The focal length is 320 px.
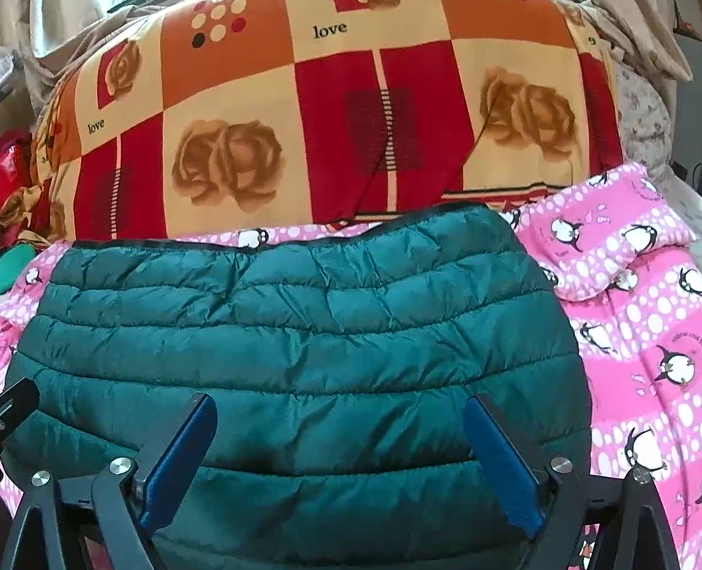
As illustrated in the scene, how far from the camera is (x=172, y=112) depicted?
456 mm

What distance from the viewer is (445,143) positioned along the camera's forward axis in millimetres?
439

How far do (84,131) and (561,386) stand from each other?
0.867m

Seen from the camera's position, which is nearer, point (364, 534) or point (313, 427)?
point (364, 534)

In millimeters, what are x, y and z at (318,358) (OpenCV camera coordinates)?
(-17, 39, 166)

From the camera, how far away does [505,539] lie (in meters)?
0.099

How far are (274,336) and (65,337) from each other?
19.0 centimetres

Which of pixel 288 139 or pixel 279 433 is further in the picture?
pixel 288 139

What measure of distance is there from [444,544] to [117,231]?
66.1 centimetres

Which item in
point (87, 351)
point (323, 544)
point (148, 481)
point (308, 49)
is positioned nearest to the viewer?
point (148, 481)

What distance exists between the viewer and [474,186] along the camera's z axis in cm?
44.4

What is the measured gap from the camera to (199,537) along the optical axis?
0.332 ft

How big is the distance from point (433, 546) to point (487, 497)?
0.032 metres

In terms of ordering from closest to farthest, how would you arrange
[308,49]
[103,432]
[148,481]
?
[148,481], [103,432], [308,49]

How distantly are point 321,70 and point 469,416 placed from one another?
1.663ft

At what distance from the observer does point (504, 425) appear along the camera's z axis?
0.088m

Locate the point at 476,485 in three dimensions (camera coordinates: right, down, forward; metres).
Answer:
(0.057, 0.087, 0.115)

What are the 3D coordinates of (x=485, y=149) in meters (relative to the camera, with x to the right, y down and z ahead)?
(0.209, -0.212, 0.438)

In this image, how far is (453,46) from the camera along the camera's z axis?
0.397 meters

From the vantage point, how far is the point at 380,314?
197 mm

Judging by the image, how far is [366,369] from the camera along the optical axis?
0.535 ft

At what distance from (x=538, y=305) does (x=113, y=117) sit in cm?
75.6

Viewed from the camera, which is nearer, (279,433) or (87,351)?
(279,433)
